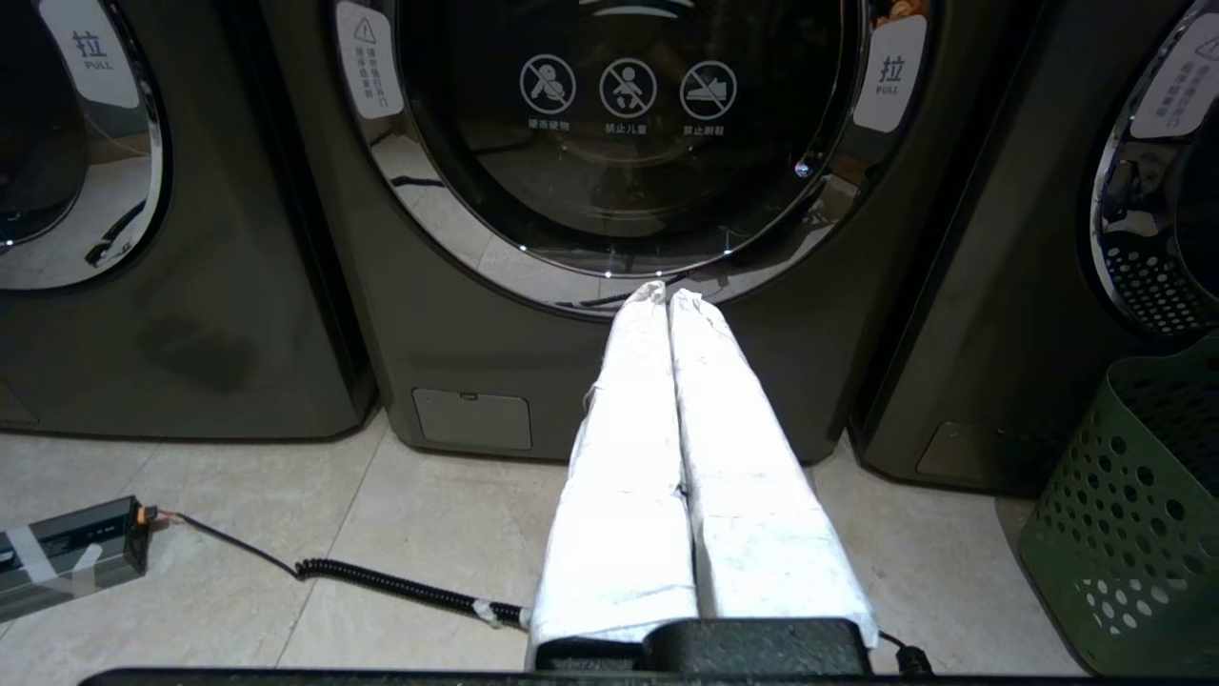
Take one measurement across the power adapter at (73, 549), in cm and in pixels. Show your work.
Physical span ~ 11.0 cm
Opposite edges: (63, 514), (86, 595)
Span in pixels = sqrt((86 - 63)**2 + (595 - 514)**2) = 84 px
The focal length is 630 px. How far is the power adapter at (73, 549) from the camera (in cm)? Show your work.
Depth = focal length * physical span / span in pixels = 630 * 11.0 / 84 = 82.5 cm
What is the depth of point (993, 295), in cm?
70.3
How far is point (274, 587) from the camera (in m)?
0.797
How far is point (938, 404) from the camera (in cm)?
81.9
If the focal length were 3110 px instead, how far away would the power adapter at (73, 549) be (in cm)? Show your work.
Depth = focal length * physical span / span in pixels = 3110 * 11.0 / 84 = 407.3 cm
